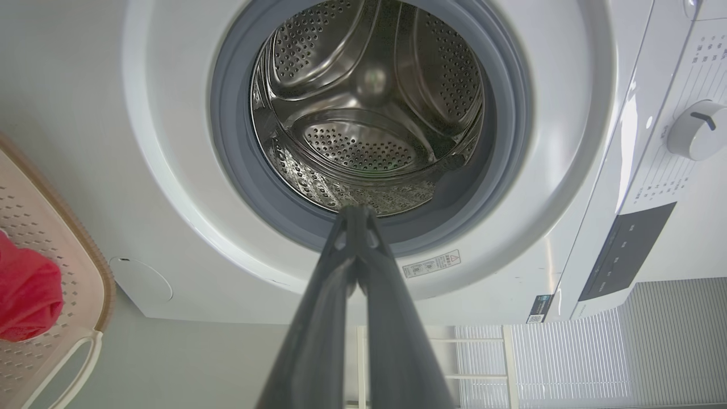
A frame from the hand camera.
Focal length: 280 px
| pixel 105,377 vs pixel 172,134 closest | pixel 172,134 |
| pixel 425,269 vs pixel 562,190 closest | pixel 562,190 |
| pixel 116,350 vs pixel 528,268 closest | pixel 528,268 |
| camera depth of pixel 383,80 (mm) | 626 |
